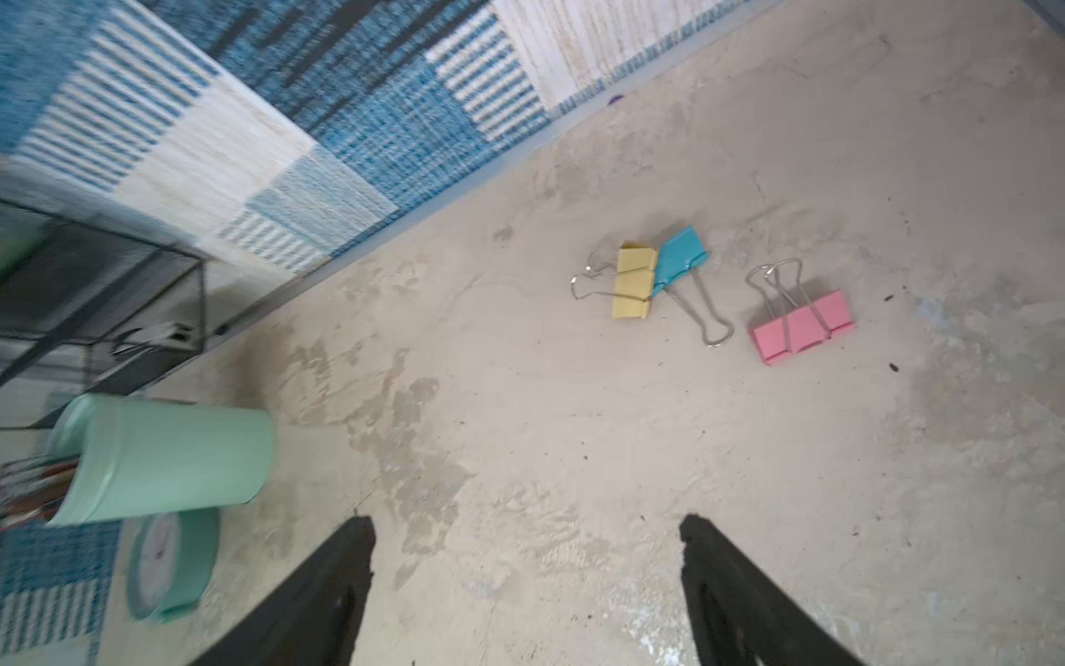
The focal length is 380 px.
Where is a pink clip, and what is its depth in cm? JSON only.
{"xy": [796, 331], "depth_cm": 23.0}
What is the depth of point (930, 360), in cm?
21.0
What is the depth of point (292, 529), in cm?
40.9
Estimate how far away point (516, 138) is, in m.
0.421
